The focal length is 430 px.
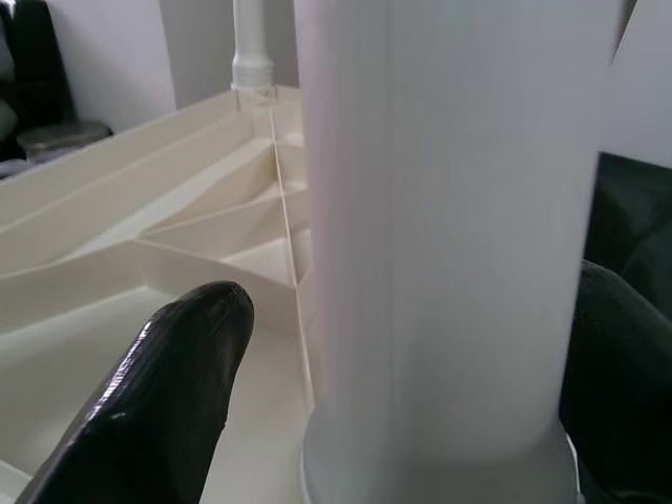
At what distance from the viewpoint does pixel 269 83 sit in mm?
479

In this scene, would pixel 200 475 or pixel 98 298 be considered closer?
pixel 200 475

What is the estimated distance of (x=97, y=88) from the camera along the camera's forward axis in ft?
2.787

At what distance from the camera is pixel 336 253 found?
63 mm

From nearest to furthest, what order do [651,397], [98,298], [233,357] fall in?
1. [651,397]
2. [233,357]
3. [98,298]

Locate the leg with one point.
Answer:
[452, 242]

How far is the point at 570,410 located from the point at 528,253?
3.3 centimetres

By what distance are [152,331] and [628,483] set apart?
0.076m

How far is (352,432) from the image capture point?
0.070 metres

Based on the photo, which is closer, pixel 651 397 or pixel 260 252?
pixel 651 397

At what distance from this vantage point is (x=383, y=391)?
65mm

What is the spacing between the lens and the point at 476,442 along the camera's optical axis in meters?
0.063

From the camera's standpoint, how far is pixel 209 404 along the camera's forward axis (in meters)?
0.072

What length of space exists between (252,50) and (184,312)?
1.463ft

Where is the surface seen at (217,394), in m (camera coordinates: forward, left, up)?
(0.075, 0.021, -0.026)

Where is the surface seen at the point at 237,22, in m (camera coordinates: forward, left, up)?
(0.445, 0.104, 0.236)

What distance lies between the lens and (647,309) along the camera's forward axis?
0.066m
